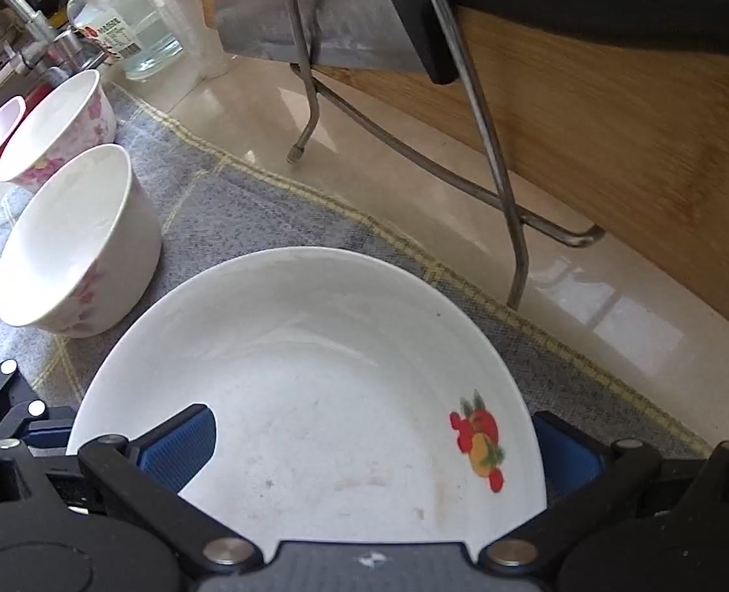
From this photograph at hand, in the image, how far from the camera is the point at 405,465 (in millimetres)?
150

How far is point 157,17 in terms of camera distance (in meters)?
0.334

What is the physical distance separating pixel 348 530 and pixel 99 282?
0.147m

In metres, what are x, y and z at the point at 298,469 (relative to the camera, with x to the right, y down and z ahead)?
(-0.024, 0.062, 0.163)

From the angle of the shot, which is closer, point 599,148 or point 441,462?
point 599,148

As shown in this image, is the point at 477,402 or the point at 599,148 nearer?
the point at 599,148

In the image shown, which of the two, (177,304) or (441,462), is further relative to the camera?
(177,304)

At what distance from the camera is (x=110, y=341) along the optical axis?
0.225m

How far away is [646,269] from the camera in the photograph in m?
0.160

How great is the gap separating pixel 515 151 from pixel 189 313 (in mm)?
134

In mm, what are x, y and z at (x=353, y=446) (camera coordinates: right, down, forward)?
(-4, 52, 159)

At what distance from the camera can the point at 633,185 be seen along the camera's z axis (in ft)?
0.337

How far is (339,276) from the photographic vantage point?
16.5 centimetres

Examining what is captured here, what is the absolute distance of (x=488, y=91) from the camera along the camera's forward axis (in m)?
0.123

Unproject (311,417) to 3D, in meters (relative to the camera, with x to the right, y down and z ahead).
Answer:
(-0.019, 0.044, 0.169)

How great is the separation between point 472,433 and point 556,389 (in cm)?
3.6

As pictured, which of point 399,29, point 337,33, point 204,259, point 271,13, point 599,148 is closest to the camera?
point 599,148

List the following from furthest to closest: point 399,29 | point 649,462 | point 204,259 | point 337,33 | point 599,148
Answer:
point 204,259
point 337,33
point 399,29
point 599,148
point 649,462

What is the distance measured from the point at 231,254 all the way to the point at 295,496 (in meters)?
0.118

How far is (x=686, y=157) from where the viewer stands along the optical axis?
87 millimetres

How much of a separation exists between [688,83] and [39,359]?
325mm

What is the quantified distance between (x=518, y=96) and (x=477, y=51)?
0.017 meters

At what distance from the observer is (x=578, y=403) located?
14.7cm
